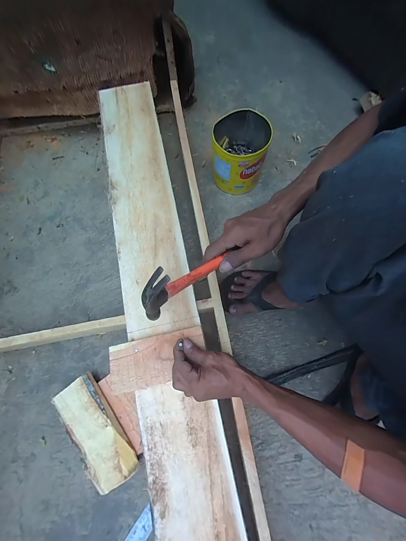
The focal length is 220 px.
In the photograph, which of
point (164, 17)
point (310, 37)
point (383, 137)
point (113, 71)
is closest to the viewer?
point (383, 137)

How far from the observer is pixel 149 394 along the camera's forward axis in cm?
41.6

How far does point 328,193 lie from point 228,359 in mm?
274

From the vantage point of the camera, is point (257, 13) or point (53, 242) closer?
point (53, 242)

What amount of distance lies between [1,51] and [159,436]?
93.4cm

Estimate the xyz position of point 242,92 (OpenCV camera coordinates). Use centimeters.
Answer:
(13.9, -63.2, 78.4)

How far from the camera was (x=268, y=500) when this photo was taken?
1.534 ft

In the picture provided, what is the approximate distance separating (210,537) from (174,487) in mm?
88

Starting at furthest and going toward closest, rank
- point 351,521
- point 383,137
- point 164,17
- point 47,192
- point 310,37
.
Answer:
point 310,37
point 47,192
point 164,17
point 351,521
point 383,137

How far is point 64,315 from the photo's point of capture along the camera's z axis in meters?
0.598

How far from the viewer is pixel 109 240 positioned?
25.96 inches

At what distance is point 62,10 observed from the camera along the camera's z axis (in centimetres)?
48.9

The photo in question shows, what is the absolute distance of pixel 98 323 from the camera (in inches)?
18.67

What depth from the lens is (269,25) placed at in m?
0.825

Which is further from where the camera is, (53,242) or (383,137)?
(53,242)

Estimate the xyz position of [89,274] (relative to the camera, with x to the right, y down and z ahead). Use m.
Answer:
(-0.323, 0.012, 0.630)

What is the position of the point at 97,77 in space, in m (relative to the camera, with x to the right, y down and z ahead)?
(-0.288, -0.526, 0.602)

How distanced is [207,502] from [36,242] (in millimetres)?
748

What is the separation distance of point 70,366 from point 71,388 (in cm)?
6.5

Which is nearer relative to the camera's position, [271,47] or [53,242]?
[53,242]

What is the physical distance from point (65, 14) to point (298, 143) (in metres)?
0.685

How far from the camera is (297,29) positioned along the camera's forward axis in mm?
804

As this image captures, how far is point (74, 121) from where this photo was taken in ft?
2.433
